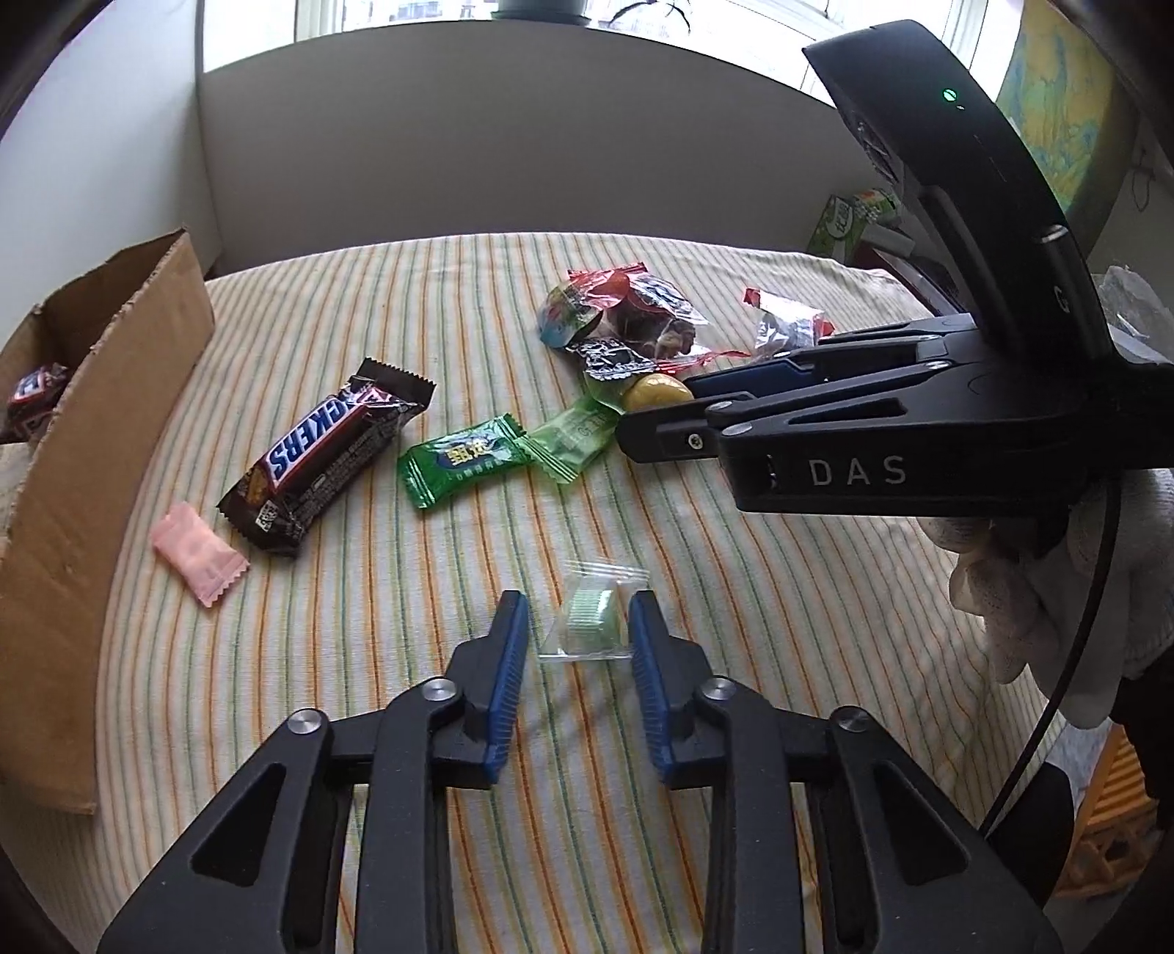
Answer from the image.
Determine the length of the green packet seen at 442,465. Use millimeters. 47
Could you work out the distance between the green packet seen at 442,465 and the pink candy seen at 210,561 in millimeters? 90
